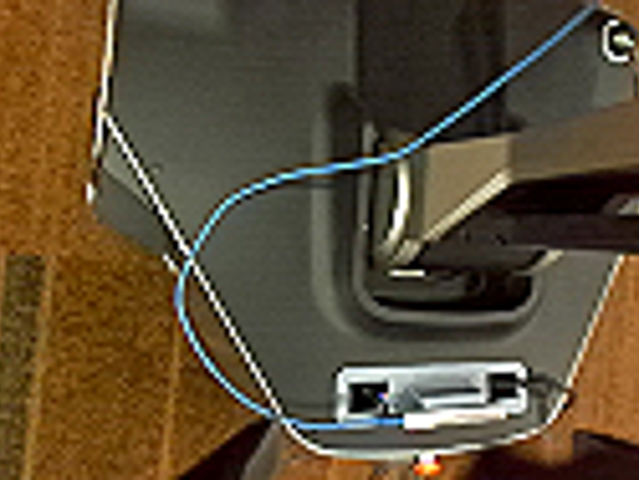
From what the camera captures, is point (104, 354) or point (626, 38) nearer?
point (626, 38)

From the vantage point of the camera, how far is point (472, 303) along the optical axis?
1.624 feet

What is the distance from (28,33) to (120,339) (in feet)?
1.441

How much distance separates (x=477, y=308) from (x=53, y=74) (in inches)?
24.95

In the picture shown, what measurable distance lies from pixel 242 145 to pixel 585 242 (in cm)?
28.4

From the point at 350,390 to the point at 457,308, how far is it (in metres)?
0.137

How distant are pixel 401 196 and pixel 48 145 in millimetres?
531

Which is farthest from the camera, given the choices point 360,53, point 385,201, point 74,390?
point 74,390

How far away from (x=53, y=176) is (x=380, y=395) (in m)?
0.534

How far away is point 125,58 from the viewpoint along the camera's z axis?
0.400m

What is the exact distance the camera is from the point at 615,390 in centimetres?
99.9

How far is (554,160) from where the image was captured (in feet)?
0.858

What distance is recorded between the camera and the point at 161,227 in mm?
443

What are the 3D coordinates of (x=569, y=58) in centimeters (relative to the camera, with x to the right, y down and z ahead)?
(31.5, -22.9, 56.9)

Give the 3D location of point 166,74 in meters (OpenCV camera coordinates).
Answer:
(-0.132, -0.144, 0.408)

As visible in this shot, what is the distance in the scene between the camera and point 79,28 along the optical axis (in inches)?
26.10

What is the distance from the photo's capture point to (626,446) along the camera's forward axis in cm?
9.2

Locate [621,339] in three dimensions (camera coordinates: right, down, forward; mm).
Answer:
(671, 222, 999)

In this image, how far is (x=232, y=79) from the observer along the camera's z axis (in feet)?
1.387

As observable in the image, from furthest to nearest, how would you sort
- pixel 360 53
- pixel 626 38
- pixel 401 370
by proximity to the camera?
pixel 626 38
pixel 360 53
pixel 401 370

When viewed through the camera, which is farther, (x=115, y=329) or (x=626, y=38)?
(x=115, y=329)

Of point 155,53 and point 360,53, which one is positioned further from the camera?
point 360,53

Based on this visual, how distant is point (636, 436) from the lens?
1.014 metres
